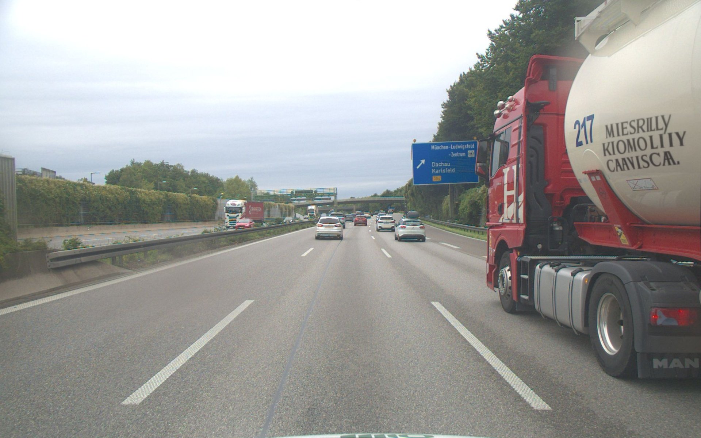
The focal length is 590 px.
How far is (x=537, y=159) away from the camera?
842cm

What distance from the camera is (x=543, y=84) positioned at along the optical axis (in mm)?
8491

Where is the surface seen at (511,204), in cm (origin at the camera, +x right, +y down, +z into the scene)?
(250, -16, 948)

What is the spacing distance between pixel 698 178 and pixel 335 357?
12.9 ft

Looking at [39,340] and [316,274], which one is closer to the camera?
[39,340]

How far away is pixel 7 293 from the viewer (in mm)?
10198

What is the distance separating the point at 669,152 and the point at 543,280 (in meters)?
3.37

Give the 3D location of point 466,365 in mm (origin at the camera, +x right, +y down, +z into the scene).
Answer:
(1144, 1481, 6102)

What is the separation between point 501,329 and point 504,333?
0.78 feet

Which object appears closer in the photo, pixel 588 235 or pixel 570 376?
pixel 570 376

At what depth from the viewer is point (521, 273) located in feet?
29.9

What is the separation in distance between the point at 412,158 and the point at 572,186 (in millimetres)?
65068

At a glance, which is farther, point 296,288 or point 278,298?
point 296,288

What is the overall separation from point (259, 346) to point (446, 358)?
88.0 inches

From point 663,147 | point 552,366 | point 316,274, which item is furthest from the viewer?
point 316,274

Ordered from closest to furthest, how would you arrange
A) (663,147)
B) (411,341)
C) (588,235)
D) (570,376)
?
(663,147)
(570,376)
(411,341)
(588,235)

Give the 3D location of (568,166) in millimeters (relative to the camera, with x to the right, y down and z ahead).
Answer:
(2901, -638, 8069)

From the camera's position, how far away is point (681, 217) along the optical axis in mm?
5431

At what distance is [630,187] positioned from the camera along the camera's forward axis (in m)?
6.05

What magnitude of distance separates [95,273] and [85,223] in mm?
50357

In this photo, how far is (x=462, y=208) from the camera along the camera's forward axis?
66896 millimetres

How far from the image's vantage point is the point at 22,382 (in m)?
5.39

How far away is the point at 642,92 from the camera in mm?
5307
